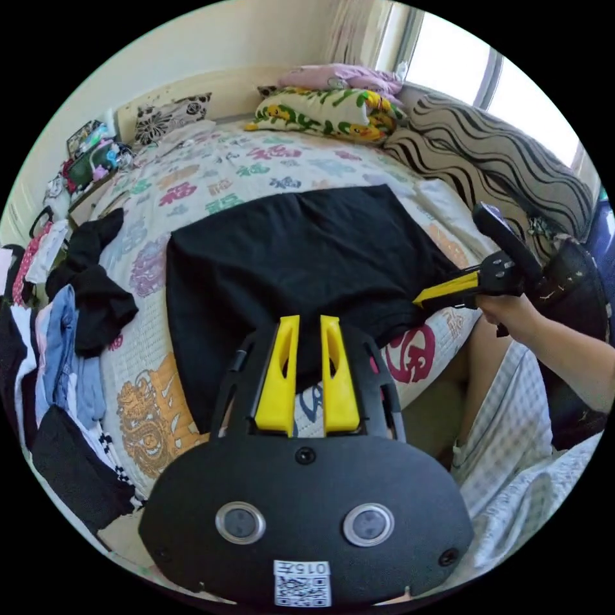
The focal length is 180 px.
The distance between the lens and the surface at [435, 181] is 503 millimeters.
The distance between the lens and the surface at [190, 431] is 181 millimeters.
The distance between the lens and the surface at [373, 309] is 275 millimeters.
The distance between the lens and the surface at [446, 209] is 448 millimeters.
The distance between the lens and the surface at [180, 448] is 166 millimeters.
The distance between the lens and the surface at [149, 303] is 254 millimeters.
